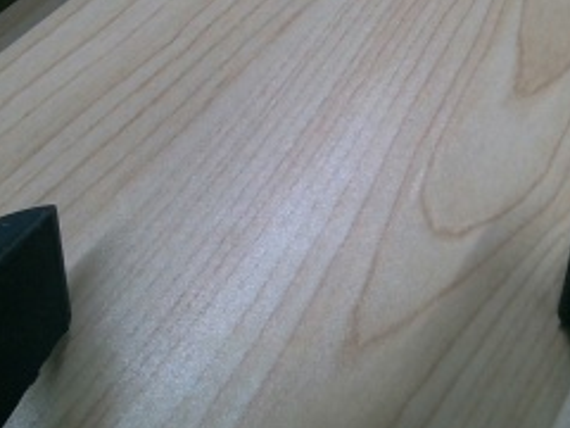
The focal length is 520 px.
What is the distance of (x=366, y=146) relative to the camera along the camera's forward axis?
0.473 ft

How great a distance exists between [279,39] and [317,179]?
0.160 ft

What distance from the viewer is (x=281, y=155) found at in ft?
0.462

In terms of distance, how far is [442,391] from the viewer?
12.1 centimetres

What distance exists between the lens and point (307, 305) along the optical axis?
12.7cm

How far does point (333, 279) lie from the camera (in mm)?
129

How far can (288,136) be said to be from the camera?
143 millimetres

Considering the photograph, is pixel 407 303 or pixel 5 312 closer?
pixel 5 312

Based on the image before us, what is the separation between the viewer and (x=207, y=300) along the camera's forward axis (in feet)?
0.411

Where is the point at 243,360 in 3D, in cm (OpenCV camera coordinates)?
(-1.0, 3.4, 12.1)

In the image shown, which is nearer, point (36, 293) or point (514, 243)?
point (36, 293)

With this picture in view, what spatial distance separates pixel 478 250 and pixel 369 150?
0.126 feet

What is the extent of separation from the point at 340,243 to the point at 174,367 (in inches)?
1.98

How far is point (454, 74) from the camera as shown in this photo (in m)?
0.156

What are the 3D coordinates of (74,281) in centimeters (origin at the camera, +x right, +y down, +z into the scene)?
(-4.8, 1.5, 11.5)

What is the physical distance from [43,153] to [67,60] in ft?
0.104

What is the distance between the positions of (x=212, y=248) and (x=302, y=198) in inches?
1.07

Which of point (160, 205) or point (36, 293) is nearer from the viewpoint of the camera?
point (36, 293)

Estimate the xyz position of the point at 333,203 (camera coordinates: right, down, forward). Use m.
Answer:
(0.013, -0.003, 0.137)

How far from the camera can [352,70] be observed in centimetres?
15.4

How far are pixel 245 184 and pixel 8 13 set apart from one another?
0.315 feet
